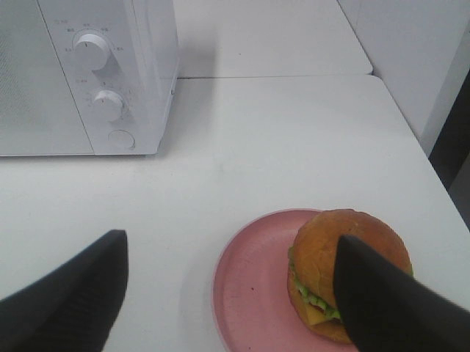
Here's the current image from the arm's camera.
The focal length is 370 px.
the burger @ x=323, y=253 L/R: right
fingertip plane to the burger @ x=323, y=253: 13.4 centimetres
